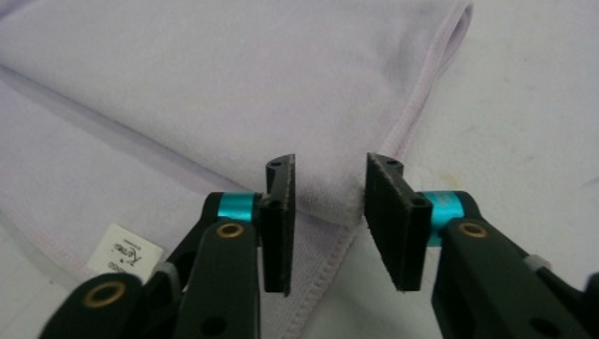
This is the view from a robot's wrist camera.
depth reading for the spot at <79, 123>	182 millimeters
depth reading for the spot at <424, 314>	103 millimeters
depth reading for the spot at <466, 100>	155 millimeters
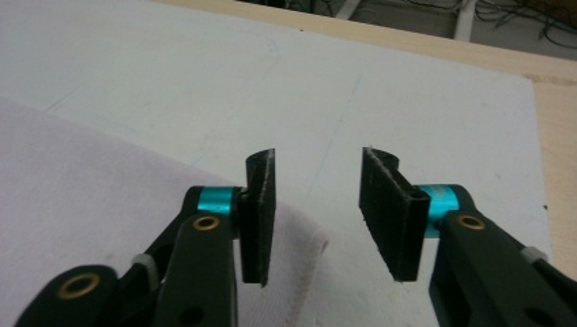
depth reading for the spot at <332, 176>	174 millimeters
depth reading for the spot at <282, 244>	148 millimeters
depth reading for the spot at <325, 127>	200 millimeters
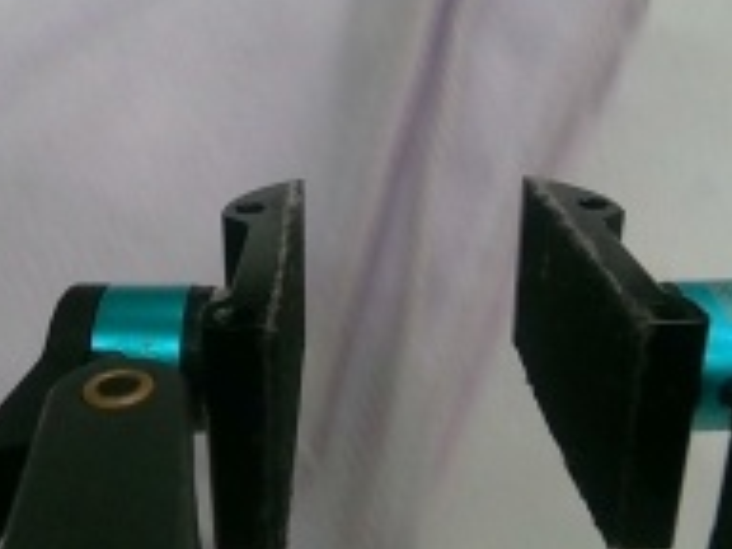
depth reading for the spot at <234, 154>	208 millimeters
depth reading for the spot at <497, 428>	172 millimeters
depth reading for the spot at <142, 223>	197 millimeters
